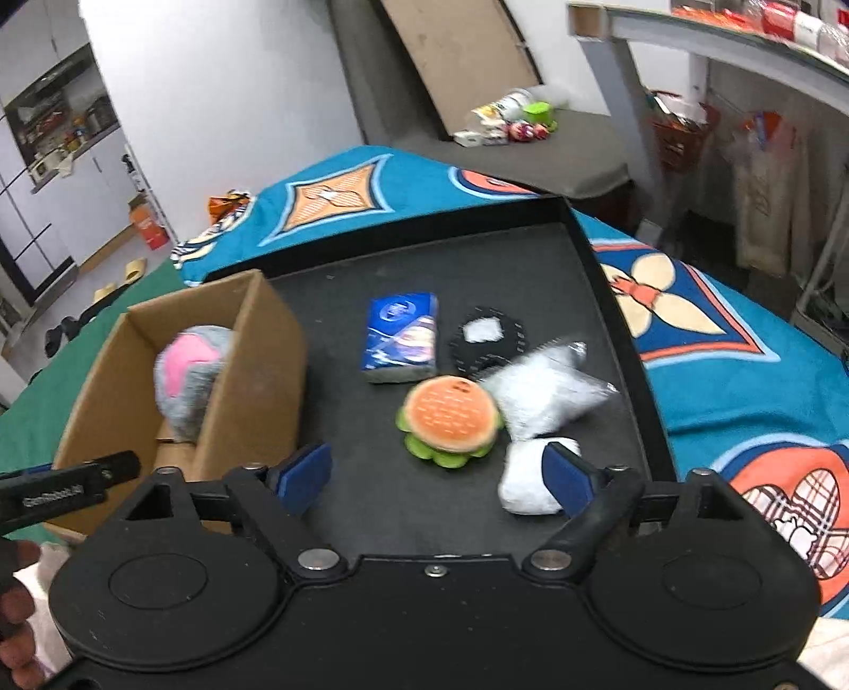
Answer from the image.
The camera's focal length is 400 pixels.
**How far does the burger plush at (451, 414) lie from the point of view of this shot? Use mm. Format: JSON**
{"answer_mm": 222}

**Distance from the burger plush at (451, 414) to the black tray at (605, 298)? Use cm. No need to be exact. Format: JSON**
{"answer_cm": 14}

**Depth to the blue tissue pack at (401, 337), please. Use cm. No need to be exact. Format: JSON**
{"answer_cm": 28}

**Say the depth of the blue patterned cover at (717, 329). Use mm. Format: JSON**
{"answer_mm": 251}

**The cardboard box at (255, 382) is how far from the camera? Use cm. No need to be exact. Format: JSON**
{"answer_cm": 21}

